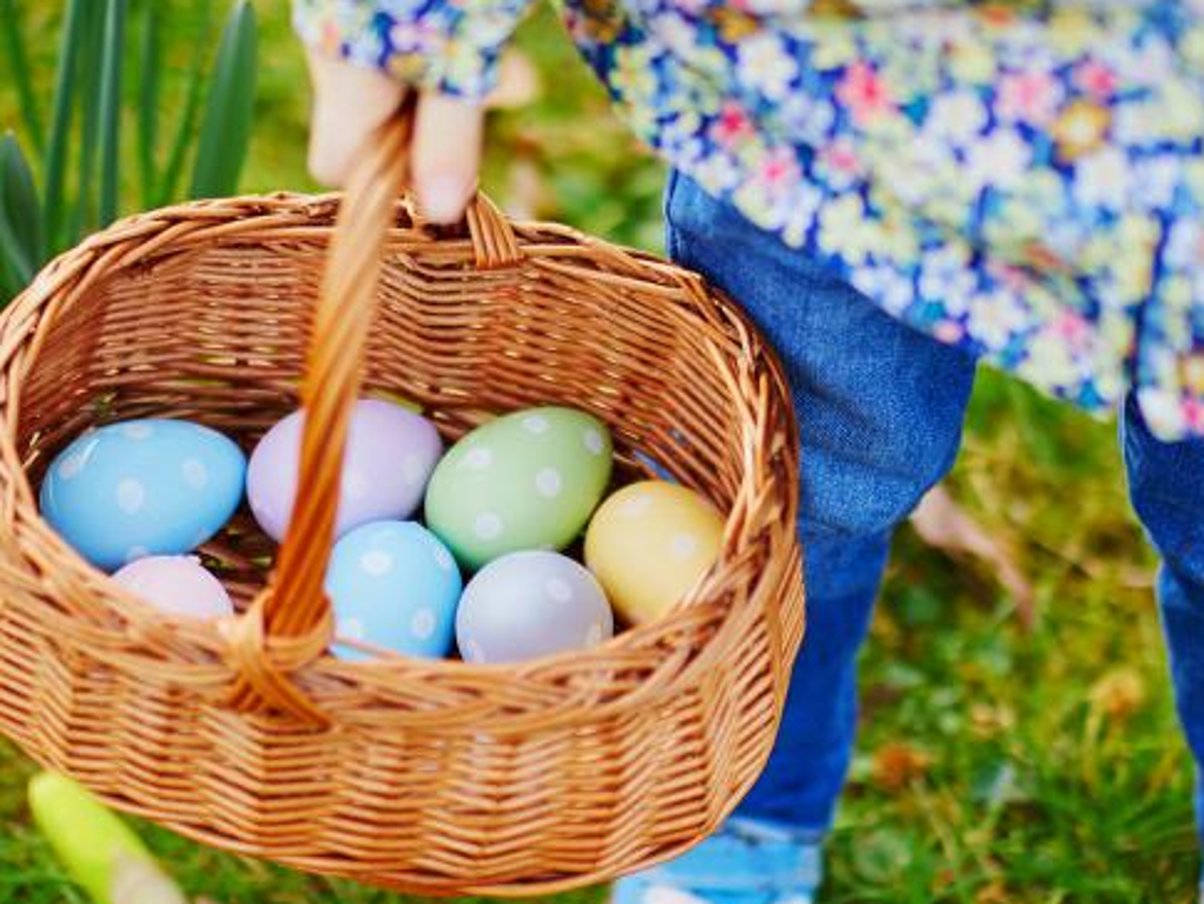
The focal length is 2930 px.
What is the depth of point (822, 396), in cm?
86.0
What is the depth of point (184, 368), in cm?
96.8
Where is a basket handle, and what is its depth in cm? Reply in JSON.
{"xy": [331, 408], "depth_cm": 73.6}
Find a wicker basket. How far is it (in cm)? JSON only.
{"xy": [266, 664], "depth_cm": 74.6}
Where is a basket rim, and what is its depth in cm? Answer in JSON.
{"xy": [393, 674], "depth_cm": 75.7}
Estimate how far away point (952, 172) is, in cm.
72.7
